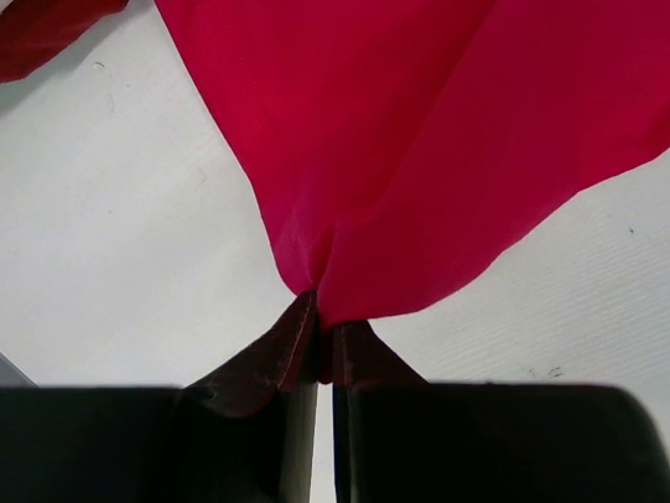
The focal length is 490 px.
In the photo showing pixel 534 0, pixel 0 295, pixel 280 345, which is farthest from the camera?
pixel 0 295

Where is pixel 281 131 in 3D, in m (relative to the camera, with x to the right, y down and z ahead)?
(-0.023, -0.052, 0.212)

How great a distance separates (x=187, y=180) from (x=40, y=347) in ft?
0.54

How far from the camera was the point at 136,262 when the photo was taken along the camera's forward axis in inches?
10.49

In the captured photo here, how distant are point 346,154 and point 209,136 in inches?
2.69

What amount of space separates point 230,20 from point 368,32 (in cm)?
5.6

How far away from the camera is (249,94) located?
20.8 centimetres

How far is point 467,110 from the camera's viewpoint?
0.583 feet

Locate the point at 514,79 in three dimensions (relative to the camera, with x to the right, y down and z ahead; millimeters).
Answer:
(65, -62, 173)

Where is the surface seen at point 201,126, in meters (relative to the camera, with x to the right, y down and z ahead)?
(-0.062, -0.058, 0.226)

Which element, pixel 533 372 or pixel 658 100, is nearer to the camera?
pixel 658 100

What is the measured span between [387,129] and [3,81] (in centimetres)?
15.9

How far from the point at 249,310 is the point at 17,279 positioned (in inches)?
5.61

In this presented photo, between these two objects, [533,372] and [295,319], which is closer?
[295,319]

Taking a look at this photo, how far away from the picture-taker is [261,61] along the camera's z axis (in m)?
0.20

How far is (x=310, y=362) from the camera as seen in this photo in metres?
0.10

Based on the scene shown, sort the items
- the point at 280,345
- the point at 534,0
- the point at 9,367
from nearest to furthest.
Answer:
the point at 280,345 → the point at 534,0 → the point at 9,367

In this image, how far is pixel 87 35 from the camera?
216 mm

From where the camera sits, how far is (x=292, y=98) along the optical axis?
0.669ft

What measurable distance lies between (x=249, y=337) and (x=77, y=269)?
105 mm

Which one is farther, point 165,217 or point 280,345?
point 165,217

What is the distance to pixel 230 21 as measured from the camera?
193mm

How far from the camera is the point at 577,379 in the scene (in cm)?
25.1
